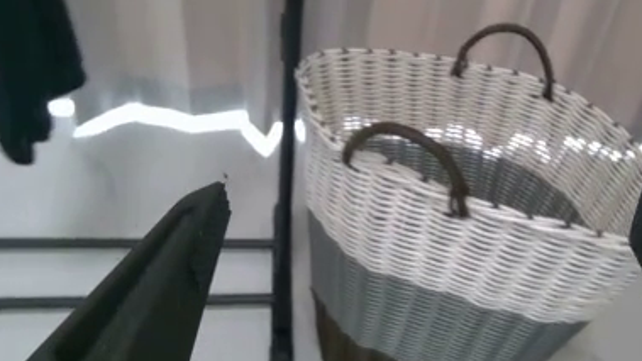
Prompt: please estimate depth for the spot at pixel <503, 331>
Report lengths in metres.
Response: 0.622 metres.

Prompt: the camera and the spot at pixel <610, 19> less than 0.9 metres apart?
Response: Nope.

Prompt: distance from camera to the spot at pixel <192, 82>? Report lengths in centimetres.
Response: 148.7 centimetres.

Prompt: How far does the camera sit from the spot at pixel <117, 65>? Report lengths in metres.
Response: 1.435 metres.

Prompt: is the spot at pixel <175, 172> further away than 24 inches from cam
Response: Yep.

